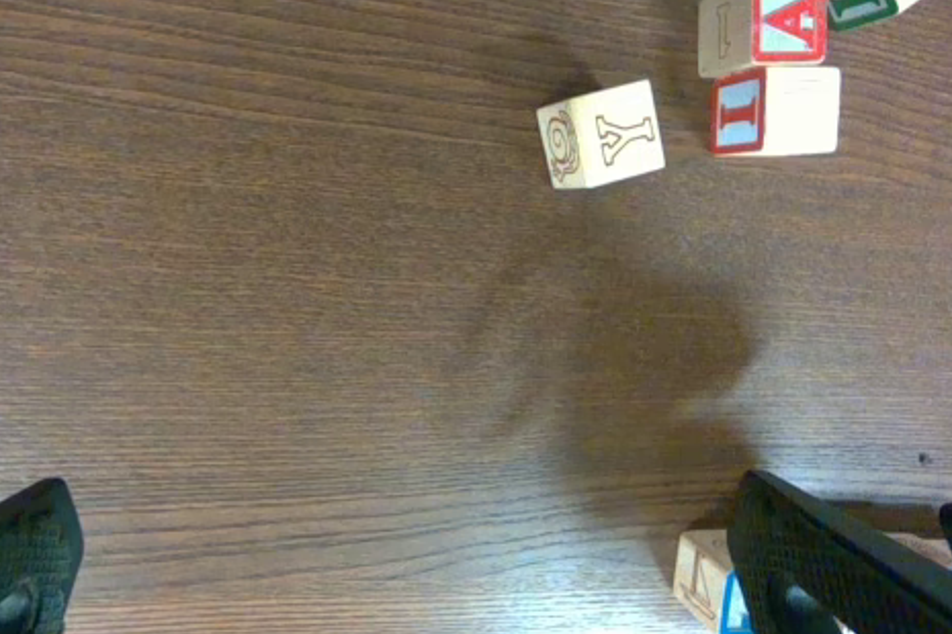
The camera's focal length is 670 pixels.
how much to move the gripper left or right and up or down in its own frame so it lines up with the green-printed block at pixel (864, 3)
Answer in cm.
17.0 cm right / 5.6 cm up
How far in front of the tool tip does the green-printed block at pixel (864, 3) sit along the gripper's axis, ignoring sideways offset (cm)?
19.5 cm
